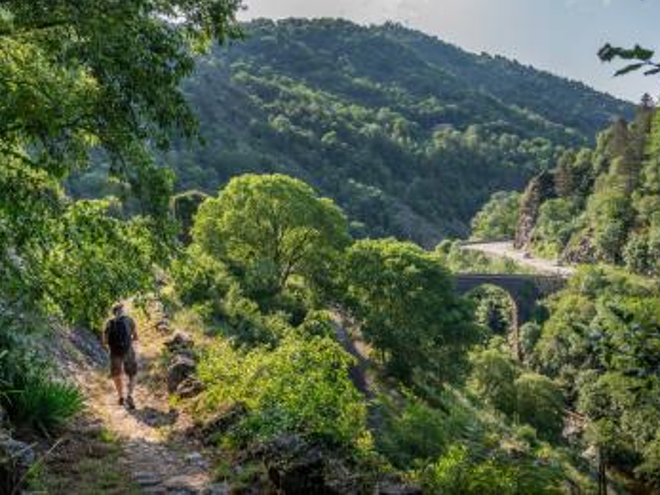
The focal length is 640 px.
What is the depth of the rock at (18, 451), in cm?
407.8
